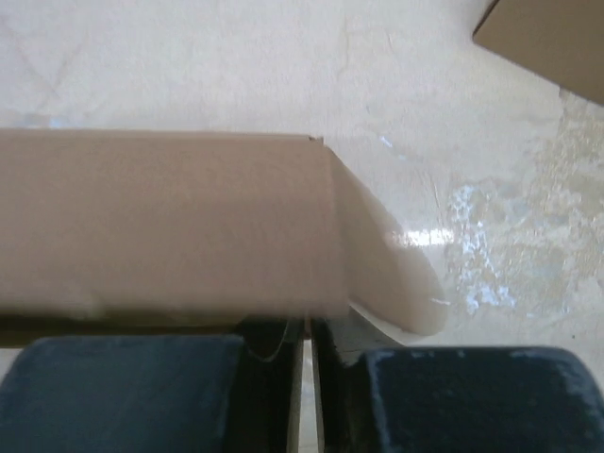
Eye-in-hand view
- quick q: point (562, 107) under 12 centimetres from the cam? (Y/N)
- N
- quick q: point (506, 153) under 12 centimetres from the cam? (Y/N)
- N
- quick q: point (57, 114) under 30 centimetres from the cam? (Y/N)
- Y
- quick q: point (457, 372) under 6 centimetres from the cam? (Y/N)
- Y
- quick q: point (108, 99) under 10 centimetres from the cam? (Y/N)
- N
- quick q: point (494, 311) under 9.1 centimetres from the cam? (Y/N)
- N
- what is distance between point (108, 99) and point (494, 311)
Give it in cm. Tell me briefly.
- The vector from point (108, 99) to point (494, 311) has a length of 26.1 centimetres.
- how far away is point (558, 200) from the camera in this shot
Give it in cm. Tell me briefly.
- Seen from the camera, point (558, 200) lies at a depth of 22.4 centimetres.
